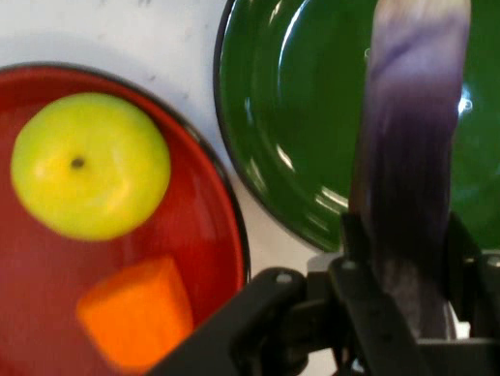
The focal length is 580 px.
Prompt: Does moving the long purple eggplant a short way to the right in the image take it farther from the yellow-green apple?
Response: yes

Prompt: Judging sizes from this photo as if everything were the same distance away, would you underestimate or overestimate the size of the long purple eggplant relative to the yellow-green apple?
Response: overestimate

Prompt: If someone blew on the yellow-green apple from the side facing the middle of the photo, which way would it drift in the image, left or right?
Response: left

